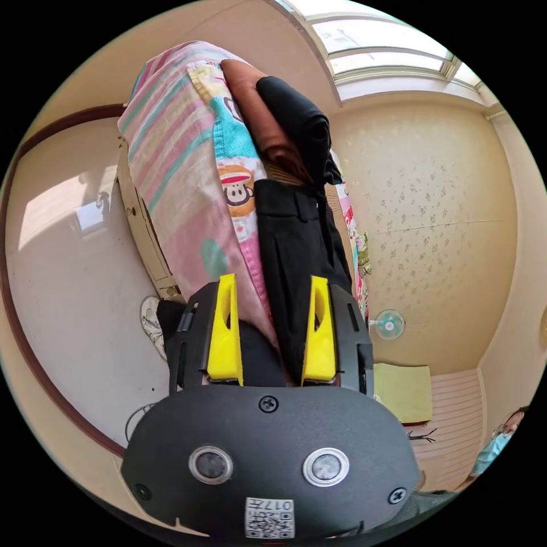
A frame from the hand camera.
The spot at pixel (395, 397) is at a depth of 174.6 centimeters.
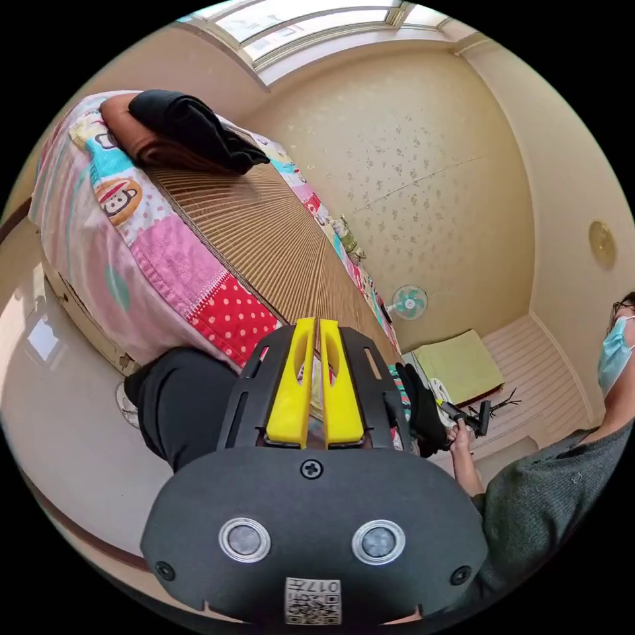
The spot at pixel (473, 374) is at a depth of 212.7 centimeters.
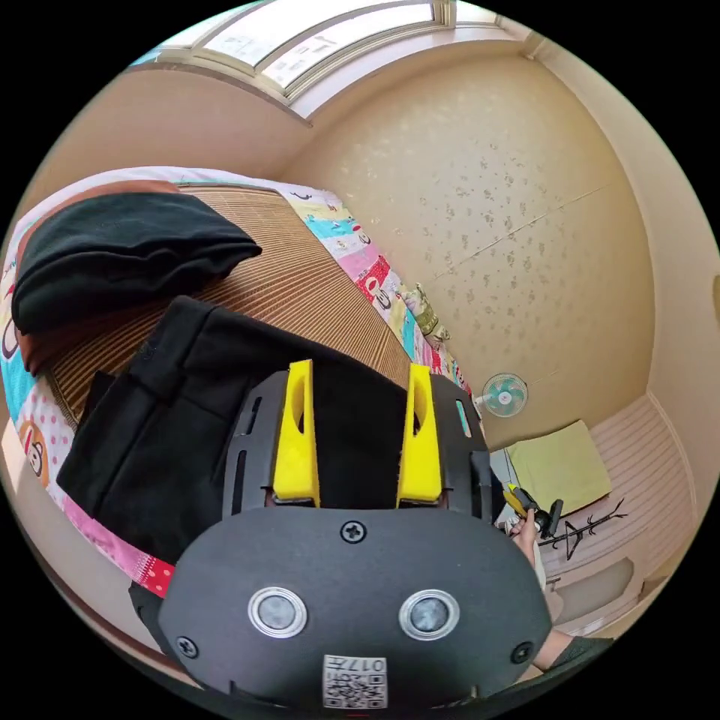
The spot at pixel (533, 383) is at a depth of 181.0 centimeters.
